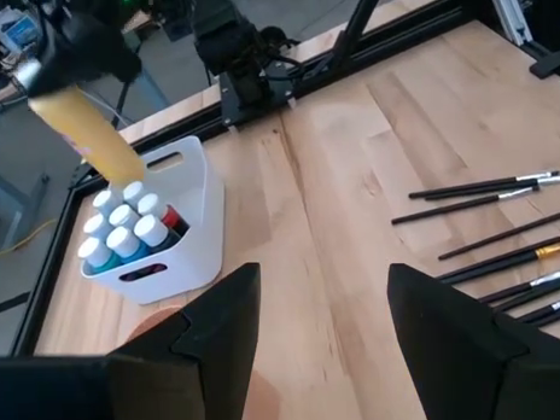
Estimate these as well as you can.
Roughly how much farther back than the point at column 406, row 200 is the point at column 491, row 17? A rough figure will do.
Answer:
I'd say 14 cm.
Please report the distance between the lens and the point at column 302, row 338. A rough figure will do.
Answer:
About 37 cm from the camera.
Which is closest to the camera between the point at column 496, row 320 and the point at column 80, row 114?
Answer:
The point at column 496, row 320, it seems.
